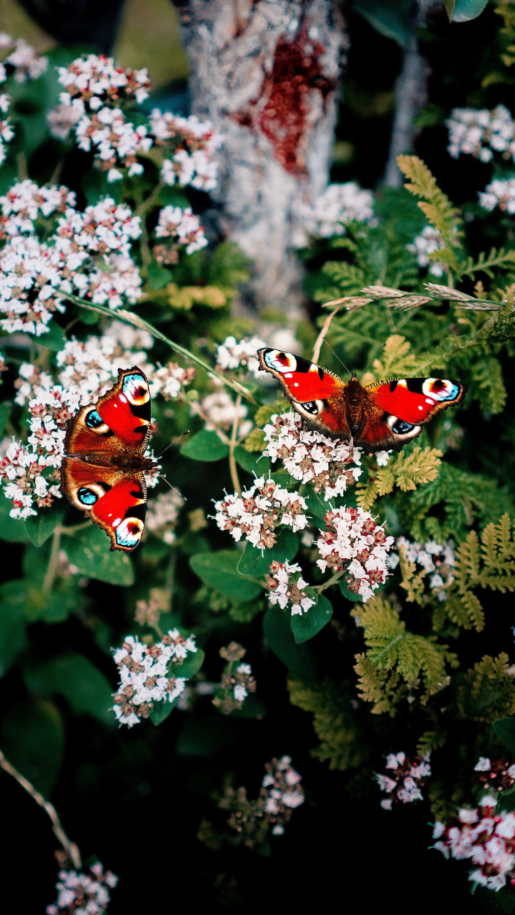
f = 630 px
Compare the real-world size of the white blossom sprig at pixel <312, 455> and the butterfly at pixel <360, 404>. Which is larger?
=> butterfly
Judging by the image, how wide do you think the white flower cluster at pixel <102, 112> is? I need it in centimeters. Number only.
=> 4.2
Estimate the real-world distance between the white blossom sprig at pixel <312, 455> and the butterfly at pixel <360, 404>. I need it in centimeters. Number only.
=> 1.9
